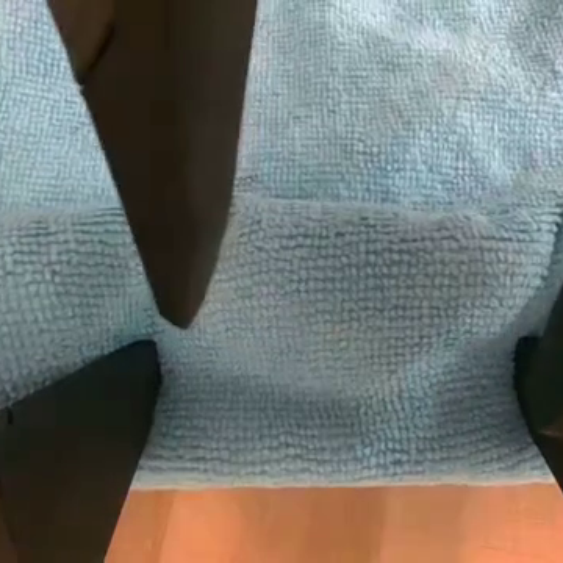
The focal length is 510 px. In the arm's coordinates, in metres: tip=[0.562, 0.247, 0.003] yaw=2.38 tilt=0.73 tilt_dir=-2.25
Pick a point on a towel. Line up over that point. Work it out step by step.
Towel: pixel (337, 327)
Going straight down, the gripper lands at: (354, 369)
Gap right in the picture ≈ -0.003 m
Gap up in the picture ≈ 0.006 m
Picture right, in the arm's axes = (cos(yaw), sin(yaw)) = (cos(2.38), sin(2.38)) = (-0.724, 0.690)
Picture up, in the arm's axes = (-sin(yaw), cos(yaw)) = (-0.690, -0.724)
Move = gap right · picture right + gap up · picture up = -0.003 · (-0.724, 0.690) + 0.006 · (-0.690, -0.724) = (-0.002, -0.006) m
Target = tip + move = (0.562, 0.247) + (-0.002, -0.006) = (0.560, 0.241) m
Length of the move = √((-0.002)² + (-0.006)²) = 0.006 m
Lined up to begin with (within 0.02 m)? 0.006 < 0.02, so yes
